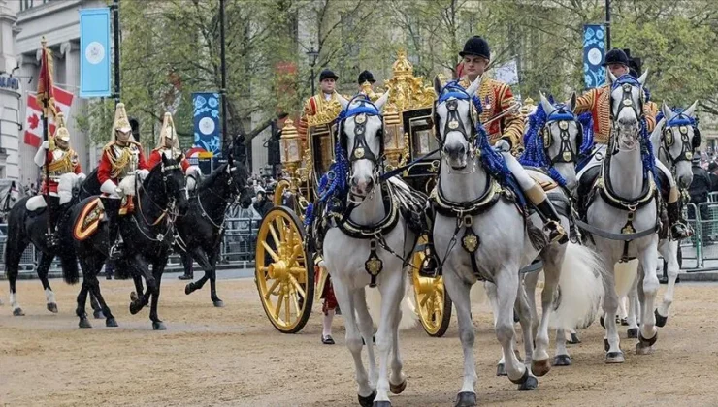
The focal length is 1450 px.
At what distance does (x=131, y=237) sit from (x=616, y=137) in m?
8.02

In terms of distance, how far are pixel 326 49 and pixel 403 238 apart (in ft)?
137

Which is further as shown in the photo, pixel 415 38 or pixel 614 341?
pixel 415 38

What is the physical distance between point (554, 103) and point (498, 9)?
33.4 m

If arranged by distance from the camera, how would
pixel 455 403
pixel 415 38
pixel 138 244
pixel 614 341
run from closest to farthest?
pixel 455 403 < pixel 614 341 < pixel 138 244 < pixel 415 38

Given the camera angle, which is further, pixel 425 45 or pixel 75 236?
pixel 425 45

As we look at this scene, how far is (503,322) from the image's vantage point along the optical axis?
10.4 m

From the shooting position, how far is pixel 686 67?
45.9 metres

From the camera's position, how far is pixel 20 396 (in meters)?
12.3

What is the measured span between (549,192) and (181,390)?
352 cm

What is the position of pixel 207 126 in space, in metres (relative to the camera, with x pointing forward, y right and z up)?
(36.94, -3.87, 1.97)

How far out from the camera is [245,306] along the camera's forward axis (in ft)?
72.1

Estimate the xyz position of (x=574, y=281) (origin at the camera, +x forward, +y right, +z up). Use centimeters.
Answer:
(1242, 185, -67)

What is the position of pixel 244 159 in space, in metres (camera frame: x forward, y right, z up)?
(32.91, -2.61, 1.00)

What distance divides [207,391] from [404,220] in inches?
95.5

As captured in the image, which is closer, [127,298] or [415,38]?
[127,298]

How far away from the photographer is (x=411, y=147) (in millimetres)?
14500

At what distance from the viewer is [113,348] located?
52.7 ft

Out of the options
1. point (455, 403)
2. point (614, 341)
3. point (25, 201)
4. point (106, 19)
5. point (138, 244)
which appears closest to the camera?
point (455, 403)

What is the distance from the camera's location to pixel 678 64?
45.7 metres

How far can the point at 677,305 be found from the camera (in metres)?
19.2

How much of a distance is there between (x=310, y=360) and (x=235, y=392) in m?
2.31

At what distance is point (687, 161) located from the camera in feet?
53.6
